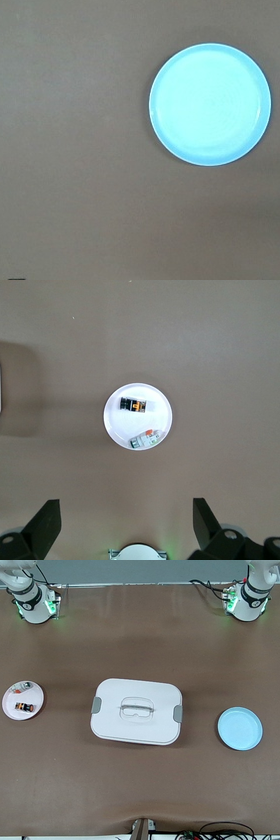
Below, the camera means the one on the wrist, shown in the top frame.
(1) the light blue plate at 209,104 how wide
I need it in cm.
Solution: 18.6 cm
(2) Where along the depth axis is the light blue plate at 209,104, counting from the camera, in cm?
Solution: 60.0 cm
